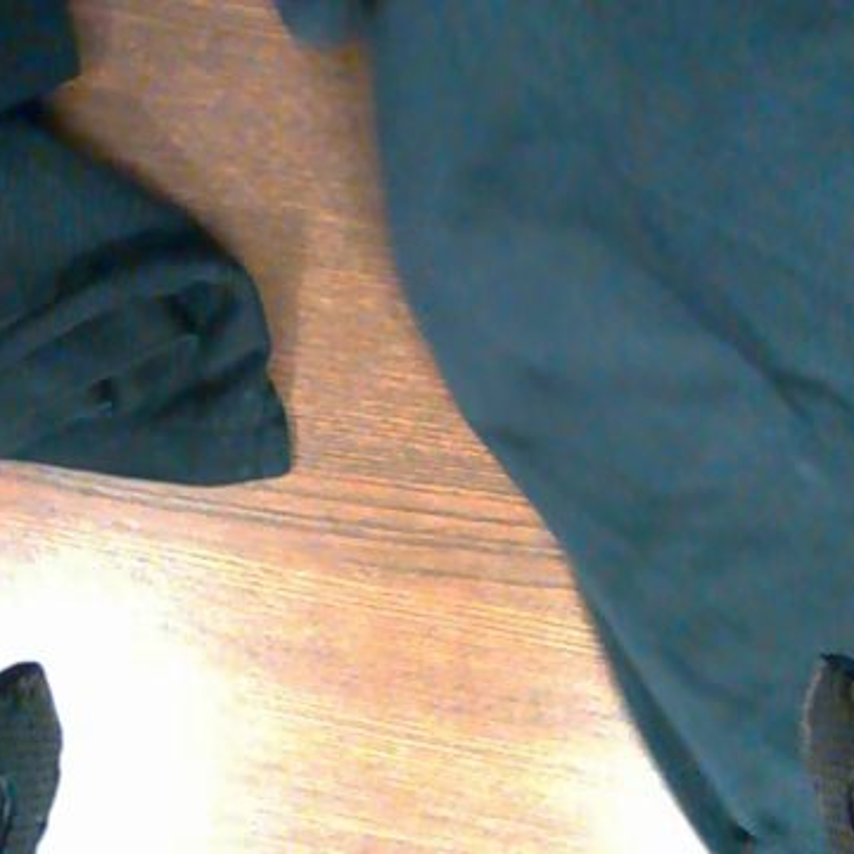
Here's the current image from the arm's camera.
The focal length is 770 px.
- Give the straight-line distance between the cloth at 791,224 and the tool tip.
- ~8.3 in.
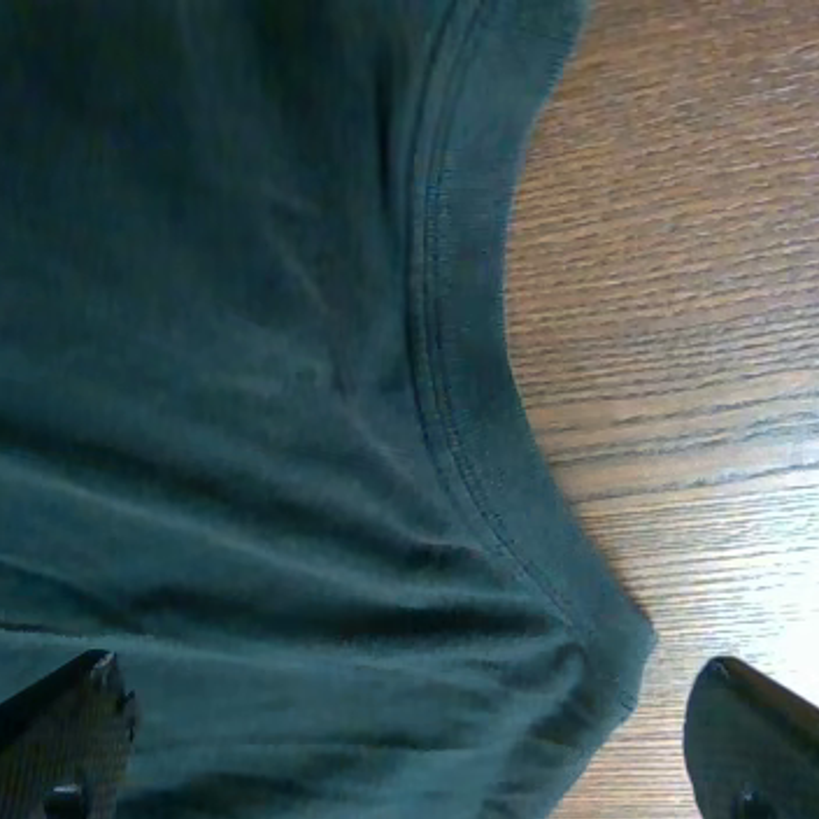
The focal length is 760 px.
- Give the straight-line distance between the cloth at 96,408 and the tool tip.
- ~5.8 in.
